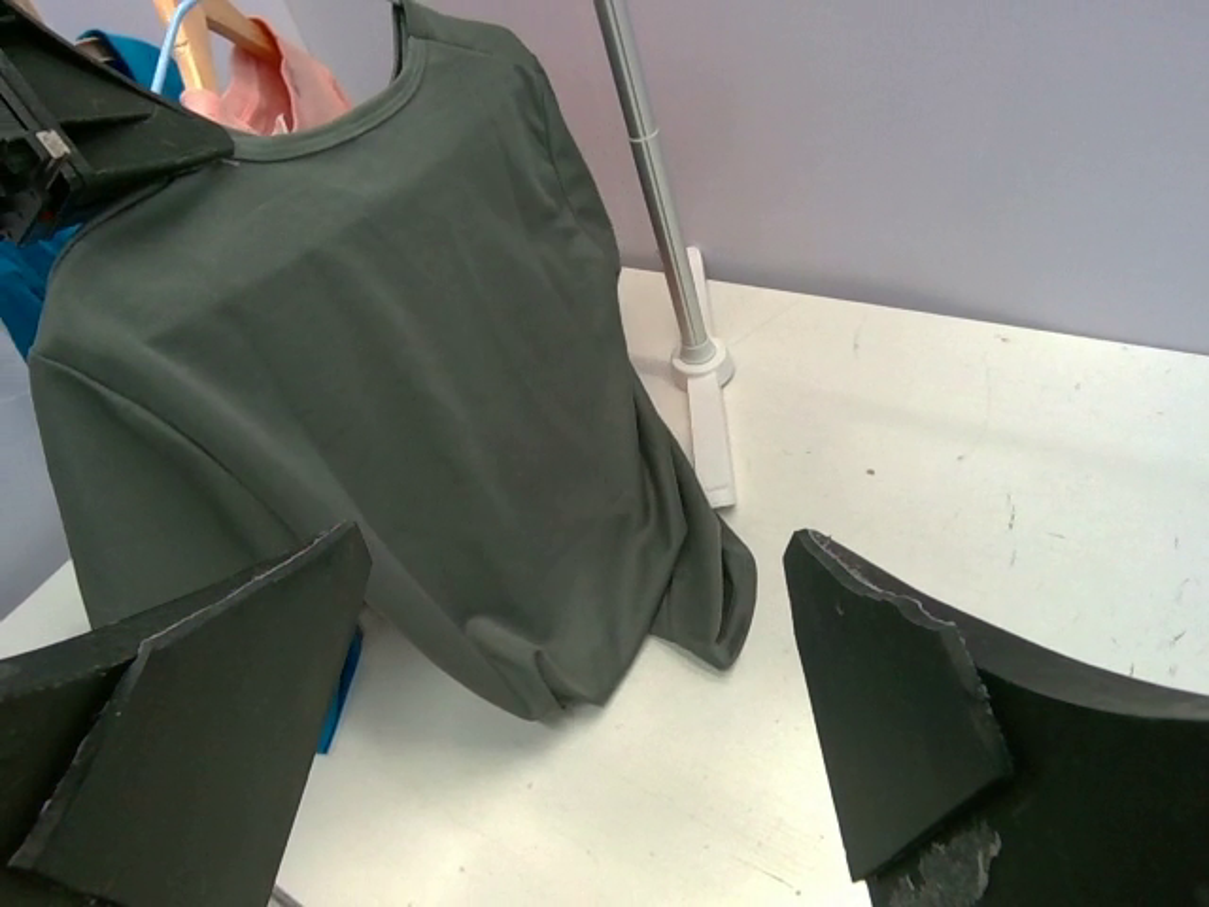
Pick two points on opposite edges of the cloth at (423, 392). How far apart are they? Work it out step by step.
Physical size: about 34.2 cm
Endpoints: (71, 542), (617, 311)
Size in pixels = sqrt((617 - 71)^2 + (542 - 311)^2) = 593 px
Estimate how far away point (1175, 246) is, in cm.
58.9
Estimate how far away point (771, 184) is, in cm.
73.8
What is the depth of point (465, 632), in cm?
45.5
